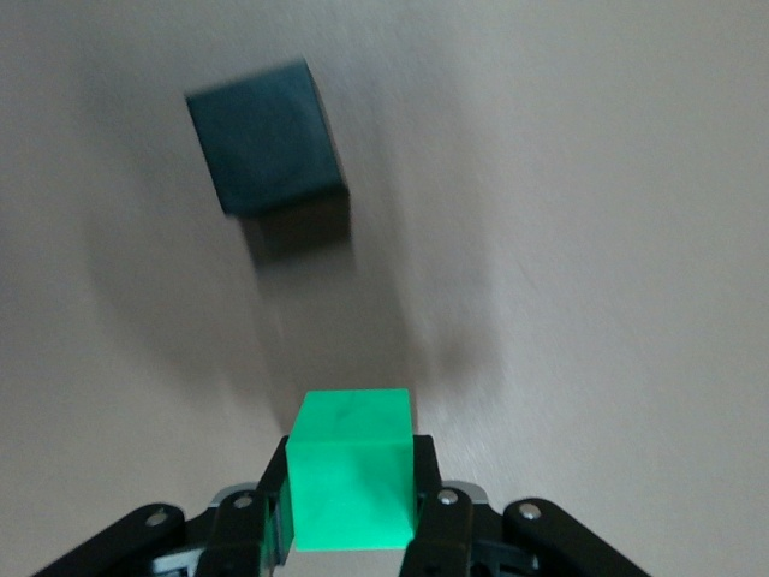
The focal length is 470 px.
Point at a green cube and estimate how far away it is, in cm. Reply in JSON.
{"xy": [351, 439], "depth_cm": 12.6}
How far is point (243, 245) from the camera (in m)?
0.16
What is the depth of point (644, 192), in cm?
16.1
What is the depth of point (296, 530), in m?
0.12
